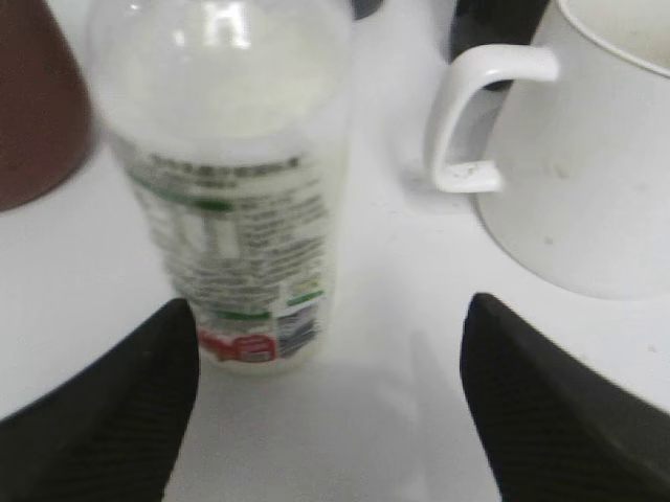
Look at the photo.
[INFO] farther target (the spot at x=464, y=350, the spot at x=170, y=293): The spot at x=170, y=293
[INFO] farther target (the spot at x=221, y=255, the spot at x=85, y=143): The spot at x=85, y=143
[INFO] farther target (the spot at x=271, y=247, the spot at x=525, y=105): The spot at x=525, y=105
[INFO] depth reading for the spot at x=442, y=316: 6.9 inches
